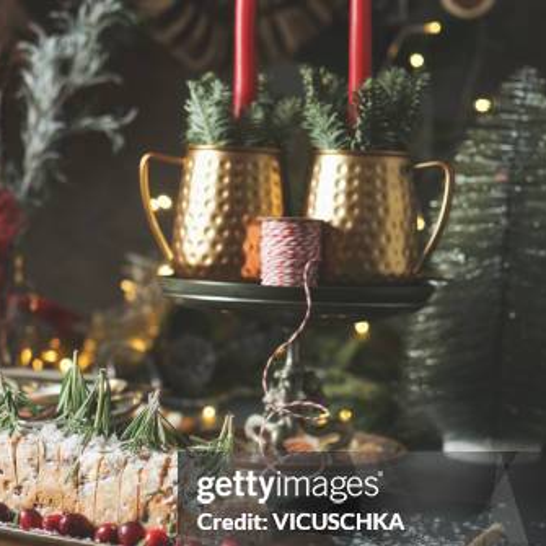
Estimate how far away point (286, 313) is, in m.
1.261
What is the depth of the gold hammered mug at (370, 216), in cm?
127.0
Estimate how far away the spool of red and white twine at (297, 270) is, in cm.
123.9
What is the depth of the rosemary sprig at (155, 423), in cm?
114.9
